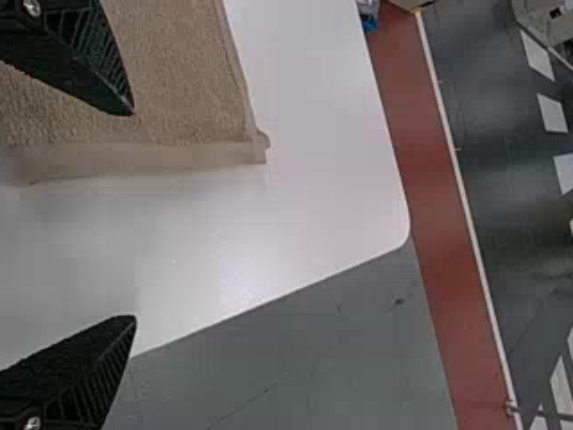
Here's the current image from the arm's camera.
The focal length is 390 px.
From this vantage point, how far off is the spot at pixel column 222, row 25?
28.8 centimeters
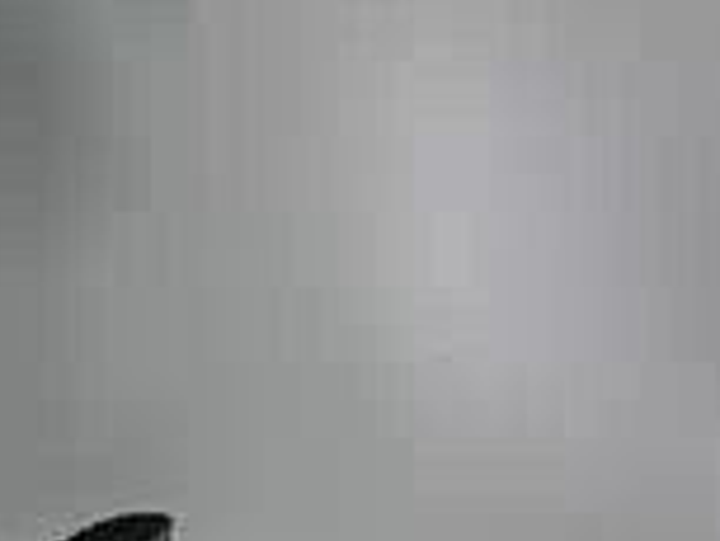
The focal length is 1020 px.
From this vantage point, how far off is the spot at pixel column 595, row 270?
34.4 centimeters
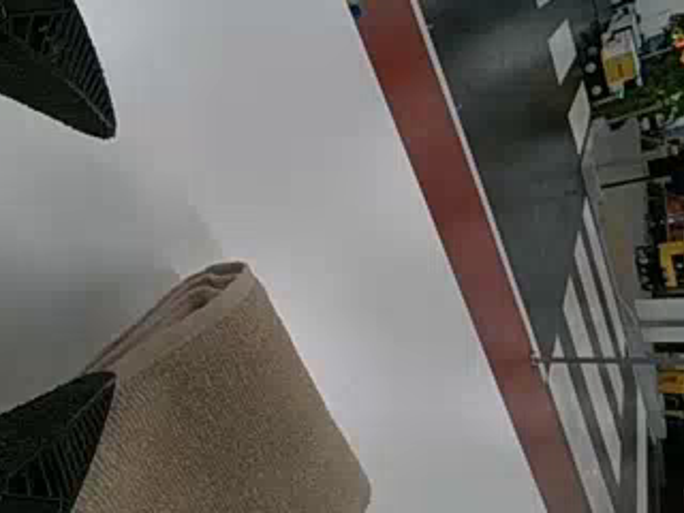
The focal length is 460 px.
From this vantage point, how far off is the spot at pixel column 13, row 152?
19.8 centimeters
